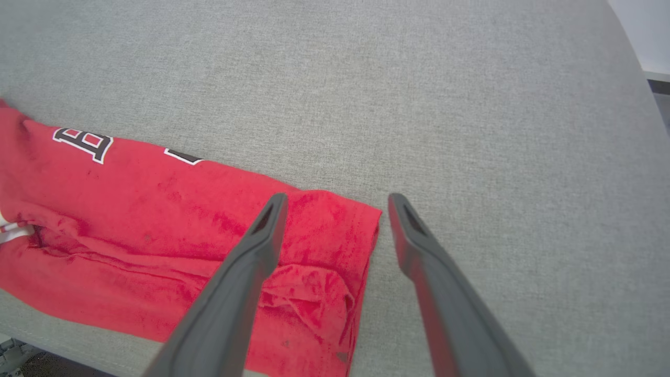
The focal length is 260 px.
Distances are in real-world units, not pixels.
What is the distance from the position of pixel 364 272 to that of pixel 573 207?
0.554ft

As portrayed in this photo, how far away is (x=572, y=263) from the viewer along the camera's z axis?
176 millimetres

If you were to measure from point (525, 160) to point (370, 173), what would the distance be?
125 mm

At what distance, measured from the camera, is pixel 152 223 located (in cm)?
18.9

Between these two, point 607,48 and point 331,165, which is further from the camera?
point 607,48

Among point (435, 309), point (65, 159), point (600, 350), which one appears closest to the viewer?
point (435, 309)

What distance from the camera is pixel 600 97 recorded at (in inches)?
8.77

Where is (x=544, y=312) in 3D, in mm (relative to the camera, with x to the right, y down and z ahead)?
(145, 88, 169)

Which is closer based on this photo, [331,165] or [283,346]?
[283,346]

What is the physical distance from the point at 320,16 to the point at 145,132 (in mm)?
207

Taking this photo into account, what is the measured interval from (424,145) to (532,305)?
13.6 centimetres

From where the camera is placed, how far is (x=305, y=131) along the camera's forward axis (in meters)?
0.215

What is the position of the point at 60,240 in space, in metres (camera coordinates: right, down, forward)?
(-0.214, 0.044, 0.190)

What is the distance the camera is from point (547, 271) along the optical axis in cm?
17.5

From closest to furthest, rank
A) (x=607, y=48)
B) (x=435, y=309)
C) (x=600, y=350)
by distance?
1. (x=435, y=309)
2. (x=600, y=350)
3. (x=607, y=48)

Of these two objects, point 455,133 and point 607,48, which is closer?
point 455,133

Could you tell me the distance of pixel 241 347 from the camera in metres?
0.064

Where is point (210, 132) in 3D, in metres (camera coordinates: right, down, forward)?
(-0.106, -0.045, 0.220)

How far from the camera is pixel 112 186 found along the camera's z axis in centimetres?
19.9

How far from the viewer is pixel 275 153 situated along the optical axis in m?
0.209

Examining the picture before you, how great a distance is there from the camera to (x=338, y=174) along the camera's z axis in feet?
0.662

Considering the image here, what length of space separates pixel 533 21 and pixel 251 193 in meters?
0.334

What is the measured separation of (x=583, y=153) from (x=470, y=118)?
9.6cm
